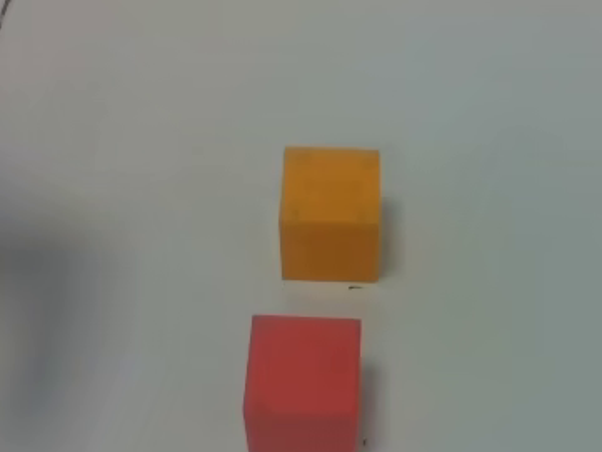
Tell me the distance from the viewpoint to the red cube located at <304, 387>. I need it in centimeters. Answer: Approx. 36.2 cm
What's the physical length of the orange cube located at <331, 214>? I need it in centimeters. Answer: Approx. 5.7 cm
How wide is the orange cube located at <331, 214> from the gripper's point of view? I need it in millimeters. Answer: Approx. 40 mm
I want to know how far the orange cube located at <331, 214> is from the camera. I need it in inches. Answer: Approx. 16.2 in
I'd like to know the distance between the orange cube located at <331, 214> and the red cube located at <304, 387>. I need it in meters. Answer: Approx. 0.084 m
